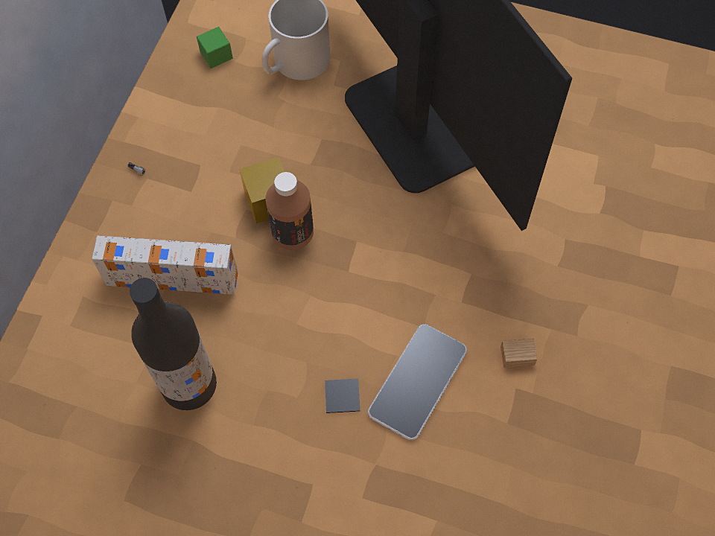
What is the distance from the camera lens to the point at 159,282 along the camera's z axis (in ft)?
4.478

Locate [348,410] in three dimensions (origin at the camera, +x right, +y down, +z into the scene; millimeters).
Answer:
(-12, 191, 1301)

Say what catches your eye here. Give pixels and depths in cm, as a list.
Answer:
- box (167, 264): 131.1 cm
- monitor (470, 93): 127.4 cm

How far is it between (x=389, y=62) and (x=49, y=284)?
2.075 ft

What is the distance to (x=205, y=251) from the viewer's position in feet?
4.321

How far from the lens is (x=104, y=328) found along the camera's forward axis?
136.1cm

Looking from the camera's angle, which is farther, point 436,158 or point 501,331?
point 436,158

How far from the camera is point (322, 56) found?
152.1 cm

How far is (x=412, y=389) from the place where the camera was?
51.50 inches

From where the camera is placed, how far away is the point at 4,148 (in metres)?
1.530

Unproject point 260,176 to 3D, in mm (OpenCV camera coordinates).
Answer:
(-140, -133, 1400)

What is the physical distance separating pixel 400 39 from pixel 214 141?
34.5cm

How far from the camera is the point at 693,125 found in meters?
1.505

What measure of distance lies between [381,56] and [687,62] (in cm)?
49.1

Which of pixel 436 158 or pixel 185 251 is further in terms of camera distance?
pixel 436 158

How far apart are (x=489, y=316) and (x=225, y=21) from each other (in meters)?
0.670

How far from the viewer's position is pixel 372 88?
1.529 meters

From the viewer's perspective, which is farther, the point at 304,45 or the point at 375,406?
the point at 304,45
